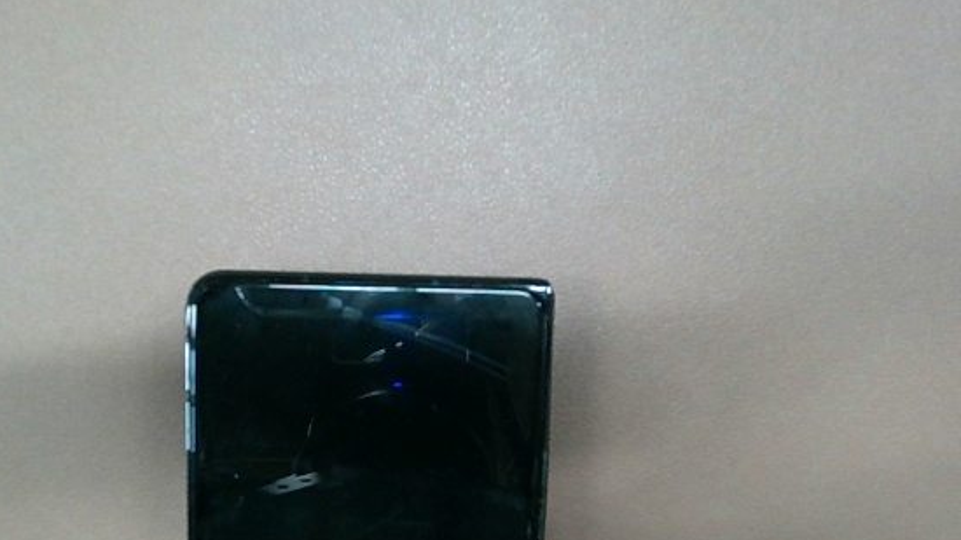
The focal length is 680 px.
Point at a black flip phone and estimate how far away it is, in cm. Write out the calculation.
Position in the image: (369, 411)
Opposite edges: (189, 510), (542, 510)
Size in the image = 542 - 189 = 353 px
True size ≈ 6.8 cm
Depth = focal length * true size / size in the image = 680 * 6.8 / 353 = 13.1 cm
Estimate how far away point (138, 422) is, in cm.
14.1
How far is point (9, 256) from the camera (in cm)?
13.7
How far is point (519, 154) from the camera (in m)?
0.135
